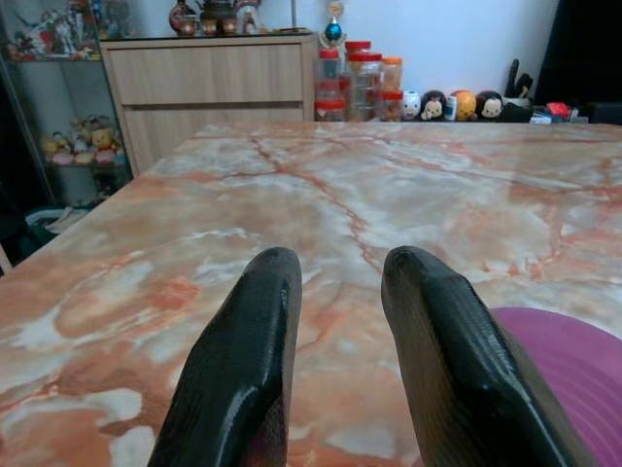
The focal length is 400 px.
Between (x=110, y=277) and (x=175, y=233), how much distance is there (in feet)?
0.29

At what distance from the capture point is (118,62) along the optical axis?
1145 millimetres

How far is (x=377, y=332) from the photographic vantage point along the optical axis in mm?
279

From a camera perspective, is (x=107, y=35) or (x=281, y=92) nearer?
(x=281, y=92)

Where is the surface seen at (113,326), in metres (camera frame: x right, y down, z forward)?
(-0.148, 0.069, 0.290)

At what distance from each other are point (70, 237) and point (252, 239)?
0.649 feet

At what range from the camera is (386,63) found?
1.44 metres

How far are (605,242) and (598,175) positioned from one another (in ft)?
0.73

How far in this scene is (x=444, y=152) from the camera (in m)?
0.67

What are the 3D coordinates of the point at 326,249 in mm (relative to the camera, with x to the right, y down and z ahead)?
(12, 17, 382)

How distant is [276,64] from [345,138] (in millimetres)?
485

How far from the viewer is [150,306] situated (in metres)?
0.31

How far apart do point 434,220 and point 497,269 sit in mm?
104

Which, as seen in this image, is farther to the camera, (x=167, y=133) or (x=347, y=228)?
(x=167, y=133)

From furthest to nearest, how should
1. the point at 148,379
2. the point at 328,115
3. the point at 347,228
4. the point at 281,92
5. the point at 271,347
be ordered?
the point at 328,115, the point at 281,92, the point at 347,228, the point at 148,379, the point at 271,347

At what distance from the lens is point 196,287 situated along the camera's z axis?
33.1 cm

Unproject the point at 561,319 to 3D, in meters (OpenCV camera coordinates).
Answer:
(0.102, 0.036, 0.162)

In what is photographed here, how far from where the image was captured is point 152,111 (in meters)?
1.21

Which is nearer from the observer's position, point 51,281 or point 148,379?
point 148,379

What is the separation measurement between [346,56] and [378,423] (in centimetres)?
138.9

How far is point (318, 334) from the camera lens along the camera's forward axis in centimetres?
27.8

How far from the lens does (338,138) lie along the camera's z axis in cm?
76.4

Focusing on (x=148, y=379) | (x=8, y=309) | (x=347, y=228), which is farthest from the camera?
(x=347, y=228)
